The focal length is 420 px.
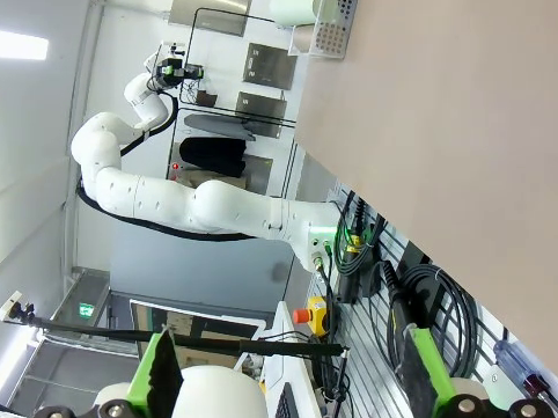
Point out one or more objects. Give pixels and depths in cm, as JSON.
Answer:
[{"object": "mint cup", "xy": [302, 8], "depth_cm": 78.8}]

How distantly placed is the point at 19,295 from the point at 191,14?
150.50 inches

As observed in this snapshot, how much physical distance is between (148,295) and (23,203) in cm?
168.5

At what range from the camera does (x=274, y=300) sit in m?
4.357

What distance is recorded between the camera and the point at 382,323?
77.7cm

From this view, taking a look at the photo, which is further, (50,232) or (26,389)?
(50,232)

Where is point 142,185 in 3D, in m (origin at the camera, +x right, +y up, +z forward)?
(-0.336, 0.058, 1.001)

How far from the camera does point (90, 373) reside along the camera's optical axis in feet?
10.256

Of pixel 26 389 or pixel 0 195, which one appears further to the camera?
pixel 26 389

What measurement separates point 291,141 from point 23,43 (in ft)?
8.998

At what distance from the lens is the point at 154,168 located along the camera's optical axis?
4210 mm

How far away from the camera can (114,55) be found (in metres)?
3.826

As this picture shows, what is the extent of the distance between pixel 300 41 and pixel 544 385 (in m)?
0.808

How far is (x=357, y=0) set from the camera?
30.58 inches

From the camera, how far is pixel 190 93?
13.282ft

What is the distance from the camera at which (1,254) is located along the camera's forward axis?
266.9cm

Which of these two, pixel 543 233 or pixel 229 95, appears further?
pixel 229 95

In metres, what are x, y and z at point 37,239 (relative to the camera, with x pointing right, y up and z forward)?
(-2.204, -0.266, 3.398)
